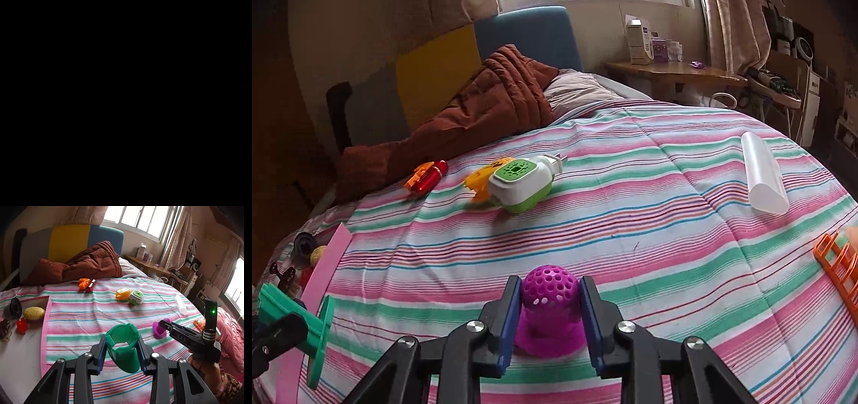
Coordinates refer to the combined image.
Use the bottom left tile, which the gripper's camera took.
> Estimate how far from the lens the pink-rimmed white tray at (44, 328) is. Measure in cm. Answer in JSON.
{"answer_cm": 14.2}
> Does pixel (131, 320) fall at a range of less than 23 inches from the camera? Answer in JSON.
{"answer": true}
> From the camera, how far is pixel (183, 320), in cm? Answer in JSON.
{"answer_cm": 34.8}
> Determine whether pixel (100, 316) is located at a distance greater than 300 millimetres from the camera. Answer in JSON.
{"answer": false}
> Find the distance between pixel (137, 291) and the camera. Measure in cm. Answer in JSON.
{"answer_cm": 33.0}
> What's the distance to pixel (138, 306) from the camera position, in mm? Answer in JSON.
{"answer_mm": 334}
